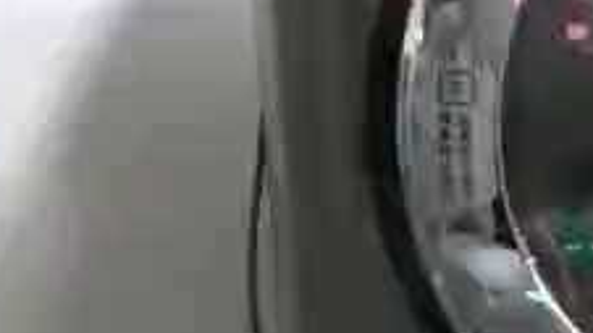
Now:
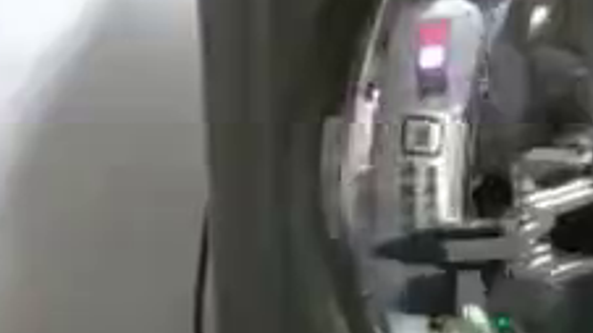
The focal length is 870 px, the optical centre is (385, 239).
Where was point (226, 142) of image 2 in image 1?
[299, 101]
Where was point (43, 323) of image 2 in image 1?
[102, 278]
